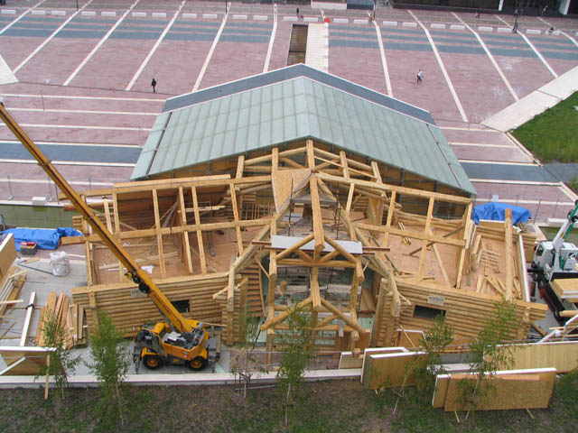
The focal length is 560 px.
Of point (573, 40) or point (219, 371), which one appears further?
point (573, 40)

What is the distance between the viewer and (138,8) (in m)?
66.7

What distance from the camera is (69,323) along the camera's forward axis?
21.6 m

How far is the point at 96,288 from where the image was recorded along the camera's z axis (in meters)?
20.2

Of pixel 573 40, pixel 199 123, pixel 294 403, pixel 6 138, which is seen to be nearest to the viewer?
pixel 294 403

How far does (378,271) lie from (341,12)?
185 feet

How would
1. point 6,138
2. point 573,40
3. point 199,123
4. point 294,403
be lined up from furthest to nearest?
1. point 573,40
2. point 6,138
3. point 199,123
4. point 294,403

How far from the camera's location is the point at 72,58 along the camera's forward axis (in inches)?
2073

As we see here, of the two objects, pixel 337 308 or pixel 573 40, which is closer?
pixel 337 308

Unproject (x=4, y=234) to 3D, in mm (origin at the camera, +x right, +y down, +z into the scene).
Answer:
(-14122, 918, 27625)

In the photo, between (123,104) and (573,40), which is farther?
(573,40)

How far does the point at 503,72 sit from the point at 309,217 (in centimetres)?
3969

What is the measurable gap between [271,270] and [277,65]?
37.8m

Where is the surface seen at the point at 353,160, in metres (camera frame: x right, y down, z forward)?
(2.98, -2.60, 25.72)

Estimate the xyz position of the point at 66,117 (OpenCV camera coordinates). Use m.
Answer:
(-16.71, -7.42, 41.84)

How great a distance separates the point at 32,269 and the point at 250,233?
33.1 ft

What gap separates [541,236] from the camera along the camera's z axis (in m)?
30.7

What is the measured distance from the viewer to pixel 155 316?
21188mm

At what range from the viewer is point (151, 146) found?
90.8 feet

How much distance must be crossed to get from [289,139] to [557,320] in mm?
14002

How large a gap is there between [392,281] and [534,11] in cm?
6781

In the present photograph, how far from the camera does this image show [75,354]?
2077cm

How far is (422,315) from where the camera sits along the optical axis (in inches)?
851
